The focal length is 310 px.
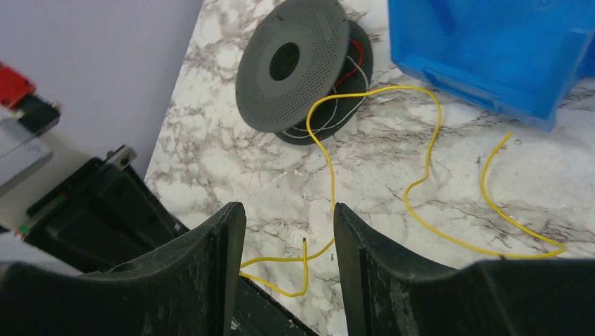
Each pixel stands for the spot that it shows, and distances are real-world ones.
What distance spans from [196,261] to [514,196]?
28.9 centimetres

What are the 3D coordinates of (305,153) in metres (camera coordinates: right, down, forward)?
(0.009, -0.022, 0.438)

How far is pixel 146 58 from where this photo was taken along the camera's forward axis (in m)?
0.74

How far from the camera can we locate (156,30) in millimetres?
741

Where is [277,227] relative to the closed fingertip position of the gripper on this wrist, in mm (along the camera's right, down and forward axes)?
(-27, 65, 295)

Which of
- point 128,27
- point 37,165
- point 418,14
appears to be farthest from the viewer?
point 128,27

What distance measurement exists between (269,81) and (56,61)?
1.692 ft

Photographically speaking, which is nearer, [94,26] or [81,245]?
[81,245]

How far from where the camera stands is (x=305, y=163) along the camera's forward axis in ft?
1.42

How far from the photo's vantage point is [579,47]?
0.18 metres

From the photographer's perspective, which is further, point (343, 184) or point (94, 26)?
point (94, 26)

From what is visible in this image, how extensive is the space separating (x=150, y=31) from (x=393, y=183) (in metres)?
0.70

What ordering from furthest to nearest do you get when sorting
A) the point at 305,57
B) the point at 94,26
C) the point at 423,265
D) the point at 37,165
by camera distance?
1. the point at 94,26
2. the point at 305,57
3. the point at 37,165
4. the point at 423,265

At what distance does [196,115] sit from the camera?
657 millimetres

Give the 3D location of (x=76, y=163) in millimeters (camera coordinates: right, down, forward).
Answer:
(-137, -4, 185)

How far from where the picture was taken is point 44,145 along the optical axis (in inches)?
5.67

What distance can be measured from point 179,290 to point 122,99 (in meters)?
0.79

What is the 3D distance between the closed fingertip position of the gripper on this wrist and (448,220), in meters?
0.22

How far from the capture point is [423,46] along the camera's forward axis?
0.31m

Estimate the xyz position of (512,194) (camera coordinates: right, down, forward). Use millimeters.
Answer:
(191, 23, 270)

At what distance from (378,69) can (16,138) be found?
0.36 metres

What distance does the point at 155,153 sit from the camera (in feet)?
2.47

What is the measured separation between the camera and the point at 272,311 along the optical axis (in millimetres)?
417

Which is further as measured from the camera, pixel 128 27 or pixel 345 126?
pixel 128 27

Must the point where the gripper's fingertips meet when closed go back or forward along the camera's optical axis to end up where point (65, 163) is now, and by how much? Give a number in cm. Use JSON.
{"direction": "forward", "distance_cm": 2.8}

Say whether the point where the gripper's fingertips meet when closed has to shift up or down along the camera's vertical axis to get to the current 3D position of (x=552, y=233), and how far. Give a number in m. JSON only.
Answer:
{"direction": "down", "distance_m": 0.034}

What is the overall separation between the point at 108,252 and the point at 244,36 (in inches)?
20.37
